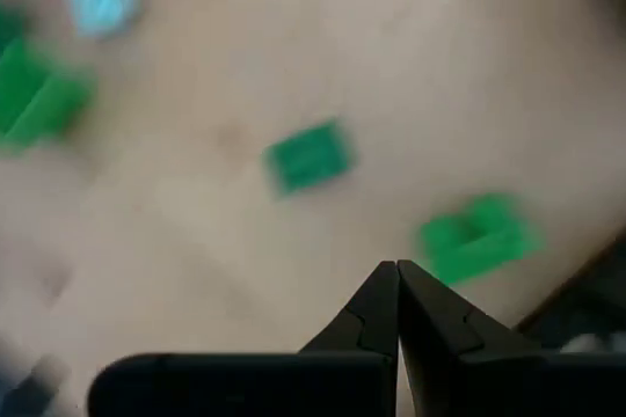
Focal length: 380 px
Taking its longest dimension, the small studded green brick at (307,158) measures about 51 mm.
The distance from the camera to the small studded green brick at (307,158) is 238 mm.
